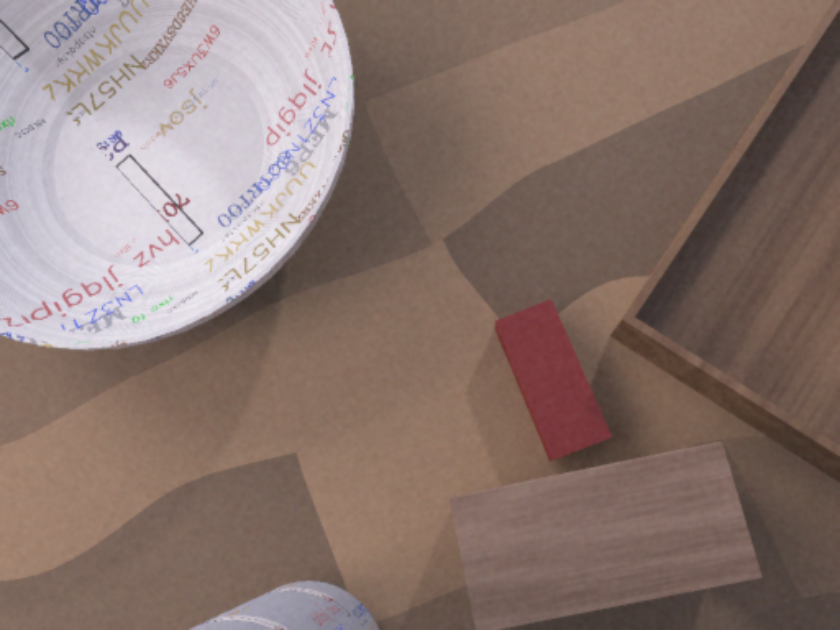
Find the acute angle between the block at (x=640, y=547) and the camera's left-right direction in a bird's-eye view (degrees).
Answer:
11°
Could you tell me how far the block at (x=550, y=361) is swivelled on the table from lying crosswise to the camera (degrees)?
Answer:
69°
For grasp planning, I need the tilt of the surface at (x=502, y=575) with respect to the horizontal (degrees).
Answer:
0°
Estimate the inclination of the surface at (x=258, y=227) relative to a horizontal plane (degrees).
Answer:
28°
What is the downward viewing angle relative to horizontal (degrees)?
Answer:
76°
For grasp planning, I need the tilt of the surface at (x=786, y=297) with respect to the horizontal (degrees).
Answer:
0°
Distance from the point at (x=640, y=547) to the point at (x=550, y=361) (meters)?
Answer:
0.069m
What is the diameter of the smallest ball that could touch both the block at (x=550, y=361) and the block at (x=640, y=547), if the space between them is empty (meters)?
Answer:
0.005m
